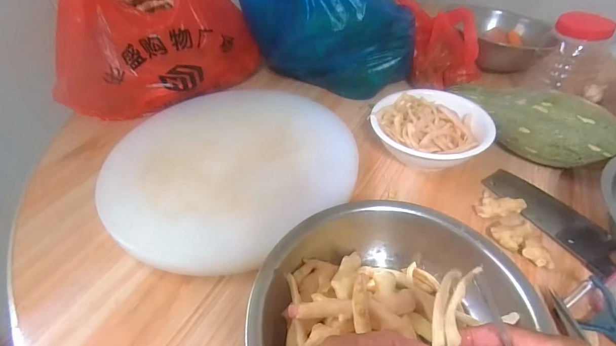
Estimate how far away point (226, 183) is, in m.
0.585
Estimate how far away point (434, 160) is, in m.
0.567
